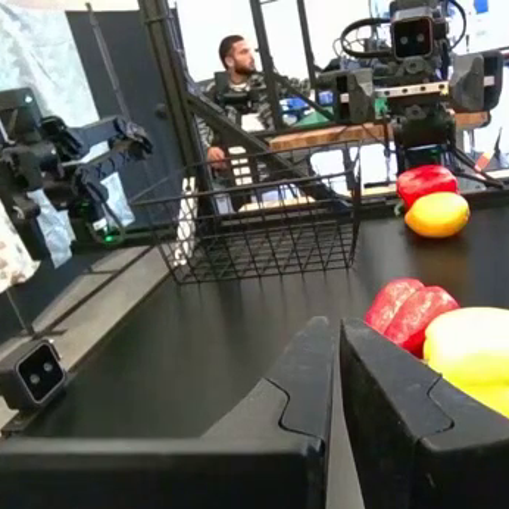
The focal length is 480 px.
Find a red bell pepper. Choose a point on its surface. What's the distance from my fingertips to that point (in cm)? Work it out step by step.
Where the fingertips would meet: pixel (347, 345), depth: about 10.9 cm
Red bell pepper: pixel (427, 178), depth: about 64.4 cm
Ahead = object depth - fingertip depth = 64.4 - 10.9 = 53.5 cm
Right of the fingertips: about 15.9 cm
Down from the fingertips: about -13.3 cm
Distance = sqrt(ahead^2 + right^2 + down^2) = sqrt(53.5^2 + 15.9^2 + (-13.3)^2) = 57.4 cm
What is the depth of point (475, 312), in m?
0.322
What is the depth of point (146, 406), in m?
0.387
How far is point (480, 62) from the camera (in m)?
0.508
